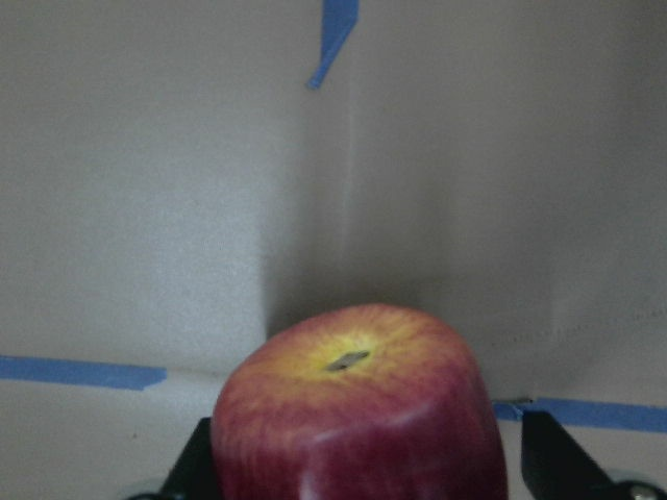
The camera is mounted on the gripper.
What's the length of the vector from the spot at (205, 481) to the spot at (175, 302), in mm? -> 59
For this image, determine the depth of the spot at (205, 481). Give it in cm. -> 12.0
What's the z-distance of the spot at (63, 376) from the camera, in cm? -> 17.0
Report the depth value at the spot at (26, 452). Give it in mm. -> 181
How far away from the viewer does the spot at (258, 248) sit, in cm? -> 15.0
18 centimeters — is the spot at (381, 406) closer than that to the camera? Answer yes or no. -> yes
